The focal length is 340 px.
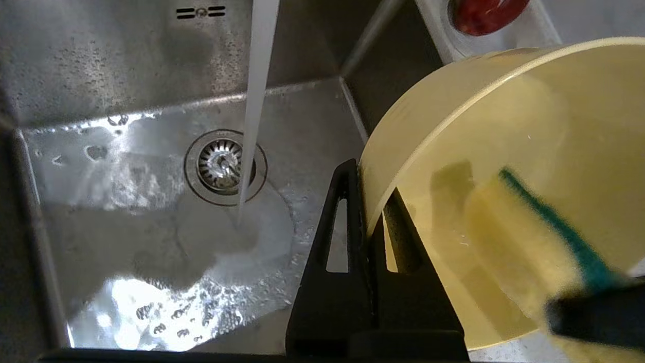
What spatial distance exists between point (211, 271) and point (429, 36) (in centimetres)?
40.2

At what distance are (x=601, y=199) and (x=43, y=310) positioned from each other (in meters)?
0.507

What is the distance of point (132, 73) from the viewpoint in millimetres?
406

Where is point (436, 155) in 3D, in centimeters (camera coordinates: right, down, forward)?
(5.6, -1.3, 16.5)

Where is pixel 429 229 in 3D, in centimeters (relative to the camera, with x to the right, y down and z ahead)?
(5.7, 2.5, 17.8)

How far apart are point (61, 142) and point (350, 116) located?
0.412 metres

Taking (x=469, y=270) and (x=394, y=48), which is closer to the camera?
(x=469, y=270)

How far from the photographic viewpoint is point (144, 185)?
1.484ft

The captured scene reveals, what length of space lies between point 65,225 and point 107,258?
6.3 cm

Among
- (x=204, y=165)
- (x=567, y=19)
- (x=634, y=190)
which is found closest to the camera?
(x=634, y=190)

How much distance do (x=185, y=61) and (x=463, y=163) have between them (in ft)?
1.224

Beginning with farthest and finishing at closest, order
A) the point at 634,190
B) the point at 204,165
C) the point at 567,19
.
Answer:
1. the point at 204,165
2. the point at 567,19
3. the point at 634,190

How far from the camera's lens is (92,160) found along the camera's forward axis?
0.442m

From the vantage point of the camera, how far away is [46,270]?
0.394 m

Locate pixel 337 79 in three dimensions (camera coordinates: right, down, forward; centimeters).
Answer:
(2.6, -17.4, 57.5)

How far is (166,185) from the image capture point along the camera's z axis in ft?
1.512

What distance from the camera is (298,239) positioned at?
1.613ft

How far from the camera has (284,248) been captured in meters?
0.484

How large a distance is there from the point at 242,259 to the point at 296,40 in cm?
30.5

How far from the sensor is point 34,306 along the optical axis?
1.183 ft

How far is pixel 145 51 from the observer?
1.251 feet
